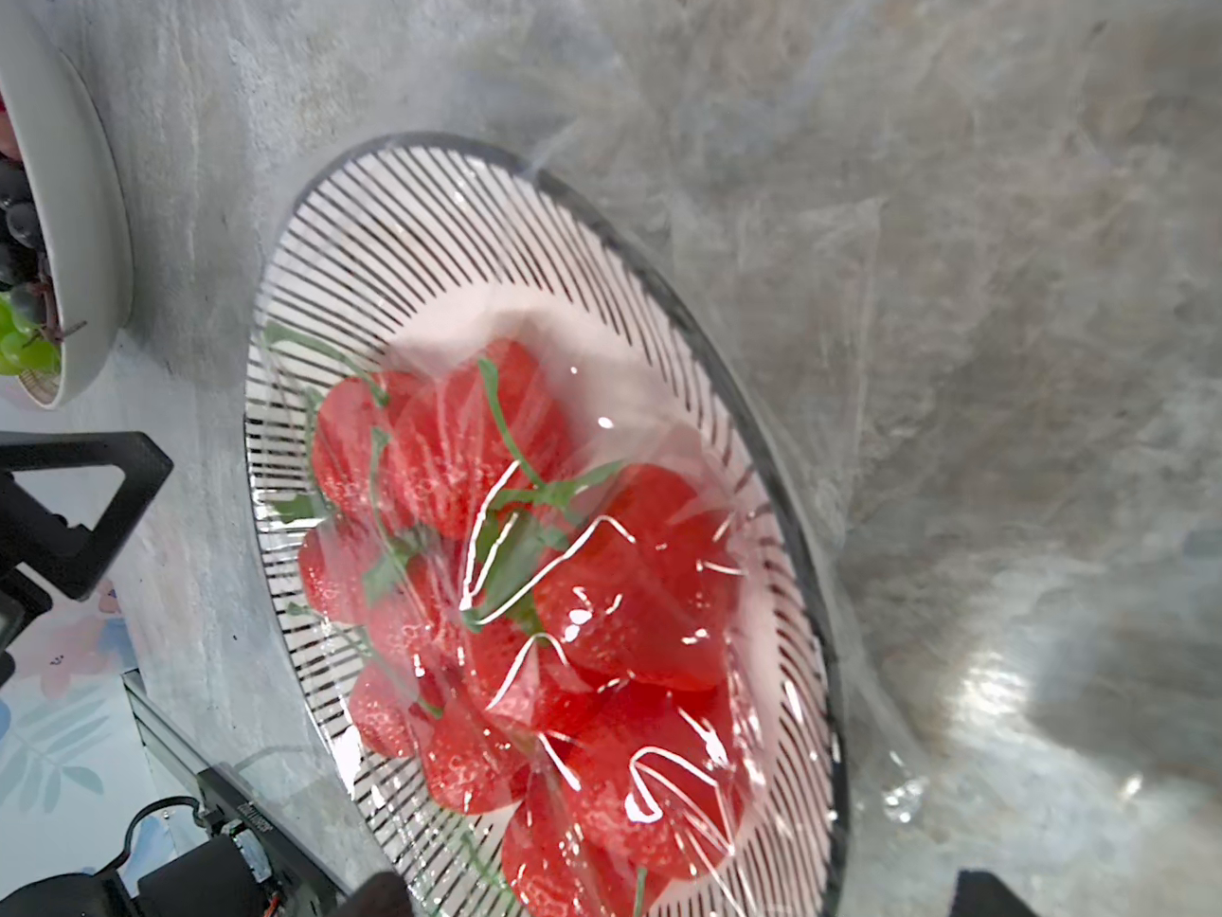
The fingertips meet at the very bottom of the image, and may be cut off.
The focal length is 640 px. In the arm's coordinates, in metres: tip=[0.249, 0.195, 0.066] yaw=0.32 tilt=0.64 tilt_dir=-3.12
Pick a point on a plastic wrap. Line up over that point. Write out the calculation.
Plastic wrap: at (578, 655)
Going straight down, the gripper lands at: (851, 727)
Gap right in the picture ≈ -0.050 m
Gap up in the picture ≈ 0.015 m
Picture right, in the arm's axes = (cos(yaw), sin(yaw)) = (cos(0.32), sin(0.32)) = (0.949, 0.315)
Picture up, in the arm's axes = (-sin(yaw), cos(yaw)) = (-0.315, 0.949)
Move = gap right × picture right + gap up × picture up = -0.050 × (0.949, 0.315) + 0.015 × (-0.315, 0.949) = (-0.052, -0.002) m
New position = tip + move = (0.249, 0.195) + (-0.052, -0.002) = (0.197, 0.193) m
Length of the move = √((-0.052)² + (-0.002)²) = 0.052 m
Already lined up (within 0.02 m)? 0.052 ≥ 0.02, so no
